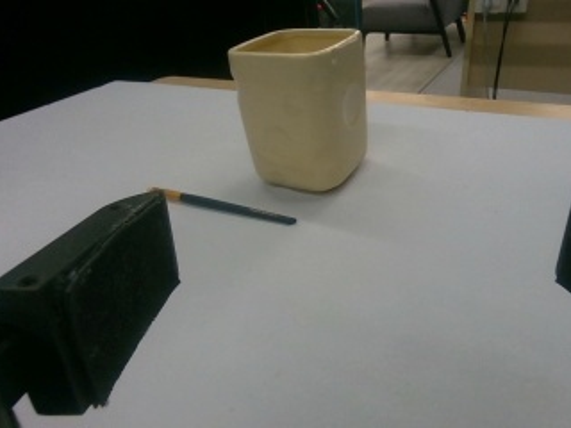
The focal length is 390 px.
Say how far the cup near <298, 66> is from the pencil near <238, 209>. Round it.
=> In the real scene, the cup near <298, 66> and the pencil near <238, 209> are separated by 12 centimetres, point to point.
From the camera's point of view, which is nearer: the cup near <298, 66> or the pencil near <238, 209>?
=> In the comparison between the cup near <298, 66> and the pencil near <238, 209>, the closer to the camera is the cup.
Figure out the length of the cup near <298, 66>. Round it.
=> Along its longest axis, the cup near <298, 66> measures 14 centimetres.
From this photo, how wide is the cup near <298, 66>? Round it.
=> The cup near <298, 66> has a width of 10 centimetres.
